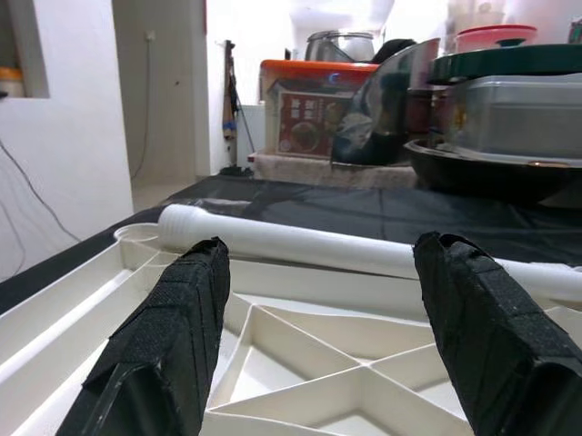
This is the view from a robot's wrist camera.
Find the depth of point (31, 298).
26.4 cm.
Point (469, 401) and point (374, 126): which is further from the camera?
Point (374, 126).
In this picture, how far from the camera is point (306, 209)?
60.7 cm.
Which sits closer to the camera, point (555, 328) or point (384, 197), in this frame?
Point (555, 328).
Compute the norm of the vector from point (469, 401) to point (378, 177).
99.0 cm.
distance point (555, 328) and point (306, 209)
54.5 cm.
